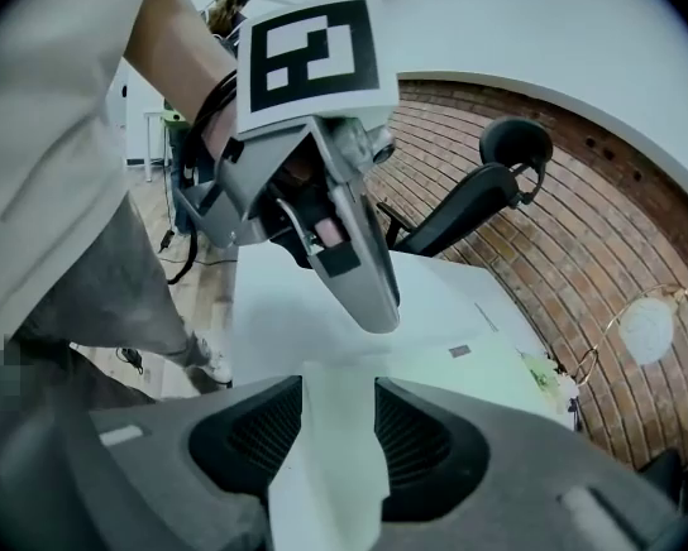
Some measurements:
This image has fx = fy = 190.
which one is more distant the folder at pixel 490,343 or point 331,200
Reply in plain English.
Ranking the folder at pixel 490,343 and point 331,200 by depth, the farther comes out as the folder at pixel 490,343.
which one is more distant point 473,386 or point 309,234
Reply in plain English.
Ranking point 473,386 and point 309,234 by depth, the farther comes out as point 473,386.
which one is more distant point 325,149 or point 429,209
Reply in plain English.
Ranking point 325,149 and point 429,209 by depth, the farther comes out as point 429,209.
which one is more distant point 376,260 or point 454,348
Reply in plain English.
Ranking point 376,260 and point 454,348 by depth, the farther comes out as point 454,348.
